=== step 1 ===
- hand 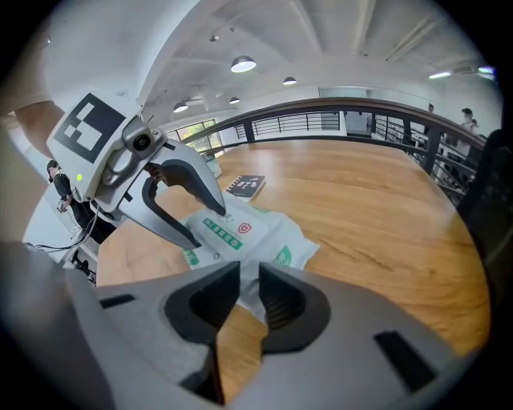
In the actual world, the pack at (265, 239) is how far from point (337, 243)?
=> 105 mm
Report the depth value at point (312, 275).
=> 68 mm
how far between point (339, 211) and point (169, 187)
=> 621 mm
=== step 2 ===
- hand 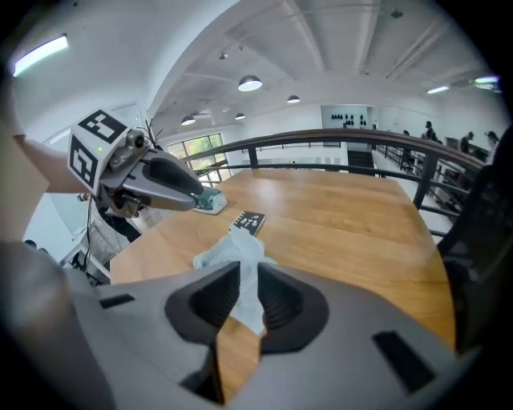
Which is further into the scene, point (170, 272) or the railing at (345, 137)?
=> the railing at (345, 137)
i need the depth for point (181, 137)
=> 4623 mm
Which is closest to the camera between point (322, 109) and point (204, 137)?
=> point (322, 109)
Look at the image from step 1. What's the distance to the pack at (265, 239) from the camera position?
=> 131 mm
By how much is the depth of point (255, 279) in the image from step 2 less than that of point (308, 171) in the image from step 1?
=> 126 mm
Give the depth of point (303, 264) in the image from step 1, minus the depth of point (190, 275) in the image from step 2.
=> 48 mm
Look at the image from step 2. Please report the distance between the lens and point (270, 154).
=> 6167 mm
